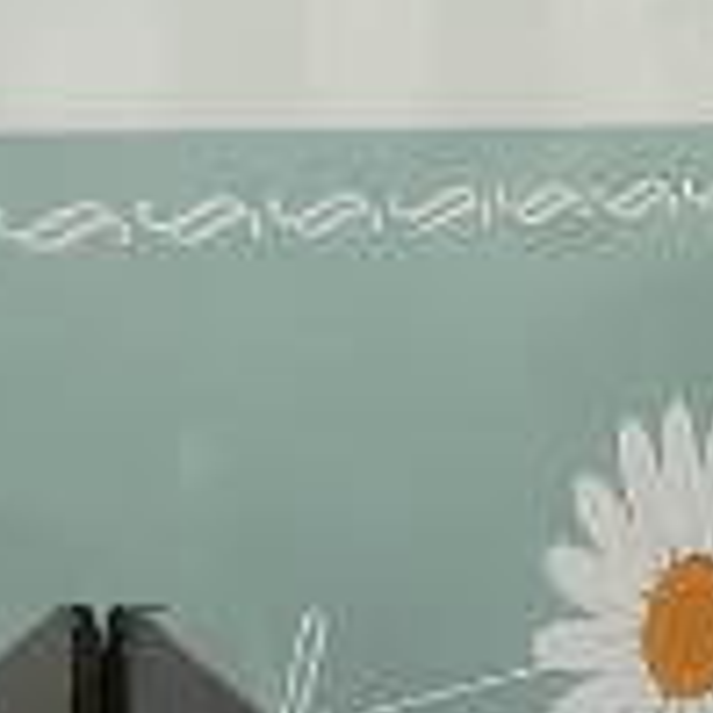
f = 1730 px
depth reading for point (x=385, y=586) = 39.3 cm
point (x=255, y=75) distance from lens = 36.7 cm
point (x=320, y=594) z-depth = 38.1 cm
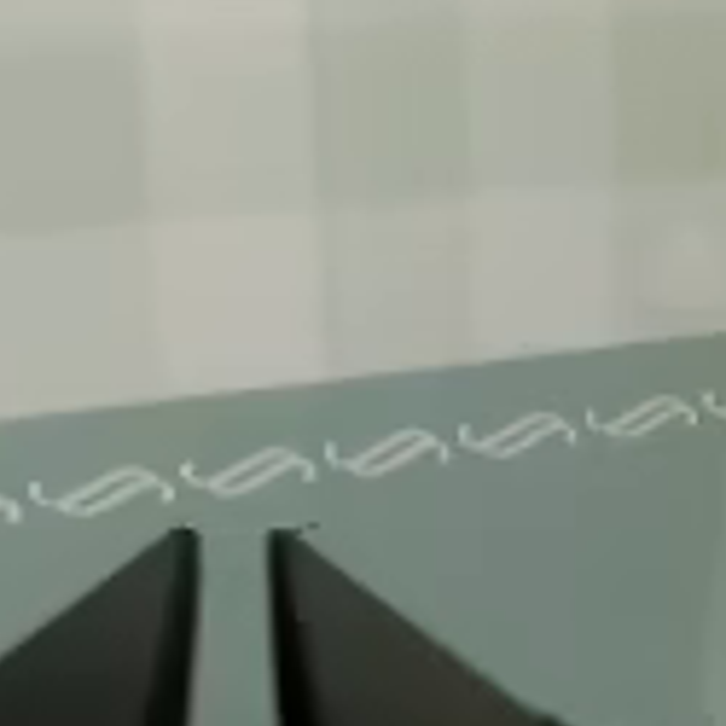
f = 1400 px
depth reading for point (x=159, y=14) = 29.6 cm
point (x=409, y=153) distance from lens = 32.2 cm
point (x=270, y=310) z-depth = 31.5 cm
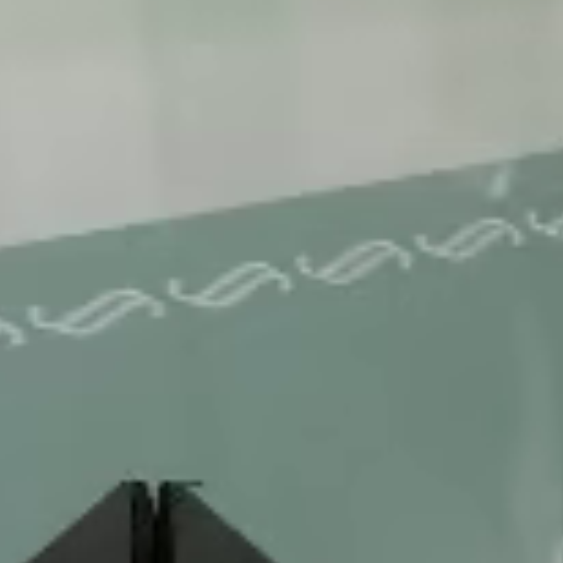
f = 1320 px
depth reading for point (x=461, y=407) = 35.0 cm
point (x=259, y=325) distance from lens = 32.0 cm
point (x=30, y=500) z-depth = 29.8 cm
